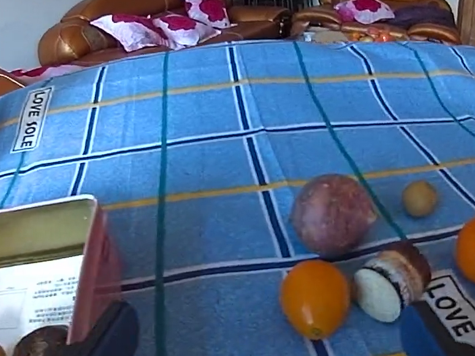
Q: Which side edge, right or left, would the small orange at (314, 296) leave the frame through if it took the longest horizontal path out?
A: left
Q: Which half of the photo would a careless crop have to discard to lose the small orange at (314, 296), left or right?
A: right
